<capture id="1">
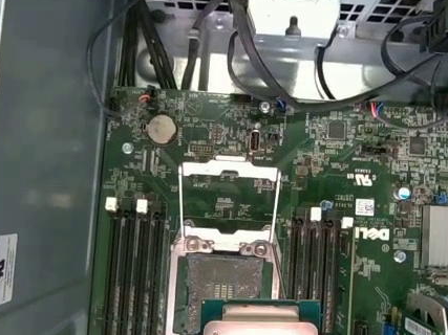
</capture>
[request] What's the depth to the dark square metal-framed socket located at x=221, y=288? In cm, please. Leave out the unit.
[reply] 27.8
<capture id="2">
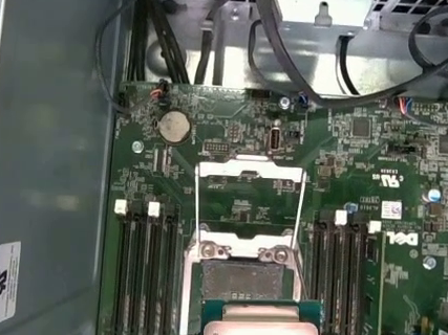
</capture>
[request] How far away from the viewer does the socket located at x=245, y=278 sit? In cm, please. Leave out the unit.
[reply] 25.9
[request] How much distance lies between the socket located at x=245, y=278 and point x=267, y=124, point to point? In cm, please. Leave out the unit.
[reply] 10.1
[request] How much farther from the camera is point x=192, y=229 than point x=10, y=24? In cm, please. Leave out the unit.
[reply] 11.3
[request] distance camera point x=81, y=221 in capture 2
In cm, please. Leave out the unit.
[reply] 23.5
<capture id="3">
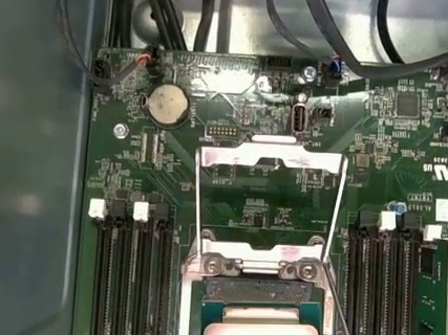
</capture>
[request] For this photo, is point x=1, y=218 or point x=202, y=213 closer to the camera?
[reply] point x=1, y=218
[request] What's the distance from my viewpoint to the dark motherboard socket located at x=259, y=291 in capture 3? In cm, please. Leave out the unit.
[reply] 15.9
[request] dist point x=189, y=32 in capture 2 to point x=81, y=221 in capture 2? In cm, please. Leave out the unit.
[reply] 15.5
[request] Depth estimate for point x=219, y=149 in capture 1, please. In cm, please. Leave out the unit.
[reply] 29.5
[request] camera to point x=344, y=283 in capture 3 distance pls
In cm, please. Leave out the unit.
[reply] 20.1
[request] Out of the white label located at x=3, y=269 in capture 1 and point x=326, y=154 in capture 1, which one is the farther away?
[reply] point x=326, y=154 in capture 1
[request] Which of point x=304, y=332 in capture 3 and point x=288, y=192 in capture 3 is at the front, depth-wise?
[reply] point x=304, y=332 in capture 3
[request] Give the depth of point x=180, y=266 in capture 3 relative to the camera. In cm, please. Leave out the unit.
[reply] 20.4
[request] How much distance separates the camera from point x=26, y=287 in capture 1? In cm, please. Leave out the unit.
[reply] 19.9
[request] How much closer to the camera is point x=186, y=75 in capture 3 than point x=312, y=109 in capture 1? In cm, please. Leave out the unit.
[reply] 6.7
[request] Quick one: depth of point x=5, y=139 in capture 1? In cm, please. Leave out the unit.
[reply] 17.7
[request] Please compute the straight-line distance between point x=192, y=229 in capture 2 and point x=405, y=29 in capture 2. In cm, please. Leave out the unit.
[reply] 20.8
